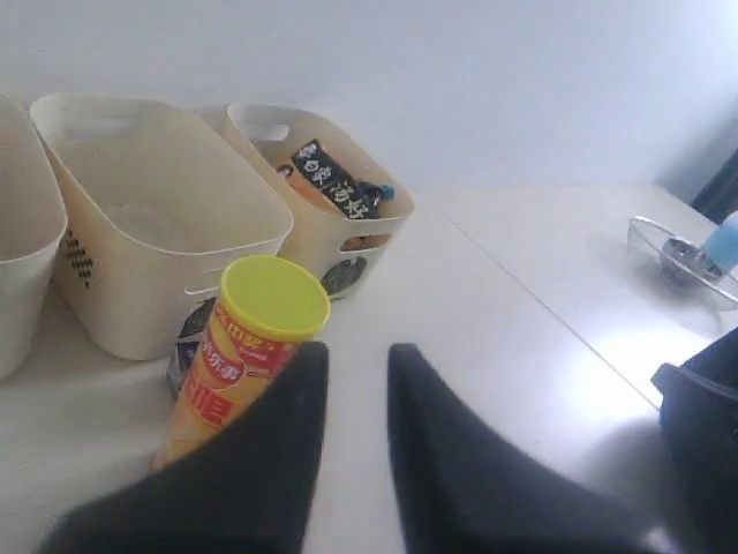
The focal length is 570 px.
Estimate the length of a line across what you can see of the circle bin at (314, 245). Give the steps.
True size ~ 24.5 cm
Edge pixels: (227, 115), (379, 256)
Size in pixels = sqrt((379 - 227)**2 + (256 - 115)**2) = 207 px
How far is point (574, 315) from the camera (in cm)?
94.2
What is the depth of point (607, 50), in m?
1.11
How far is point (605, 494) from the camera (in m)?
0.64
